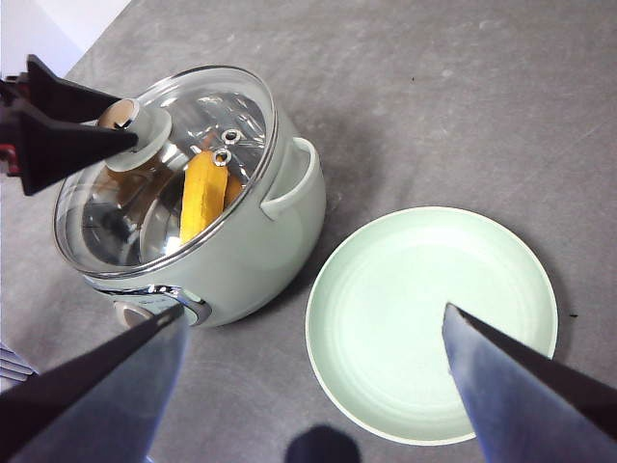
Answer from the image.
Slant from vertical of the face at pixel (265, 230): 3 deg
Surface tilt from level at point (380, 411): 31 deg
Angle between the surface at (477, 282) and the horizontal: 5 deg
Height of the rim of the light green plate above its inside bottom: 2.1 cm
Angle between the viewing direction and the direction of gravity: 39 deg
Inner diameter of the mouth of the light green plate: 18.8 cm
